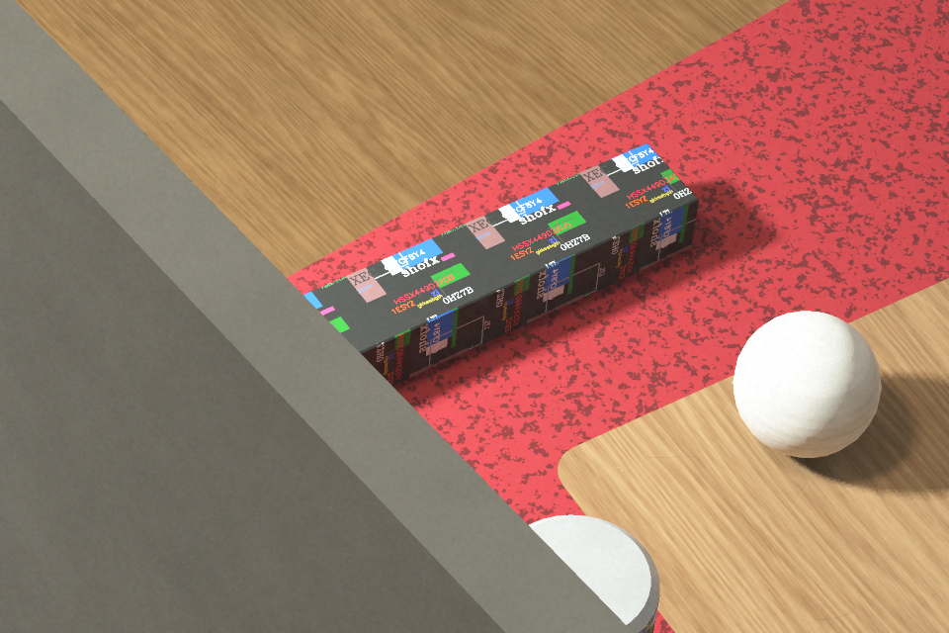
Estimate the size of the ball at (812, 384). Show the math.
Actual size ≈ 6.5 cm
Edge pixels: (733, 384), (880, 384)
Size in the image = 880 - 733 = 147 px
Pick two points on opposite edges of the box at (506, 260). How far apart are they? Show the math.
Actual size ≈ 5.5 cm
Edge pixels: (486, 214), (533, 319)
Size in the image = √((533 - 486)² + (319 - 214)²) = 115 px
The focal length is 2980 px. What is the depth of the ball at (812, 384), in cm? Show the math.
Distance = focal length × actual size / size in the image = 2980 × 6.5 / 147 = 131.8 cm
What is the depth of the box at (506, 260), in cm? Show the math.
Distance = focal length × actual size / size in the image = 2980 × 5.5 / 115 = 142.5 cm
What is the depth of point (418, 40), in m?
2.853
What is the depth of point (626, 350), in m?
1.406
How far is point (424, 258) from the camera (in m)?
1.388
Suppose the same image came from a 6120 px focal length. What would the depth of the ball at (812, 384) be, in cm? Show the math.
Distance = focal length × actual size / size in the image = 6120 × 6.5 / 147 = 270.6 cm
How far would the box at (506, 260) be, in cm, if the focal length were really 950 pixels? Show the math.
Distance = focal length × actual size / size in the image = 950 × 5.5 / 115 = 45.4 cm
